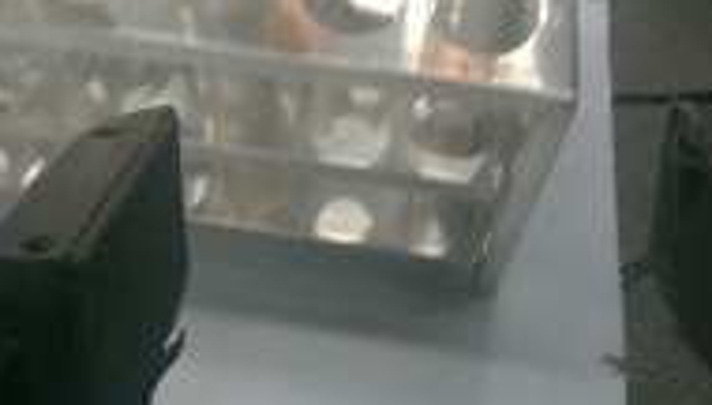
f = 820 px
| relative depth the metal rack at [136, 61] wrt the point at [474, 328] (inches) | -1.7 |
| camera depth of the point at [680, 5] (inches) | 48.6 |
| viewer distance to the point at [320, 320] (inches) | 7.5 |
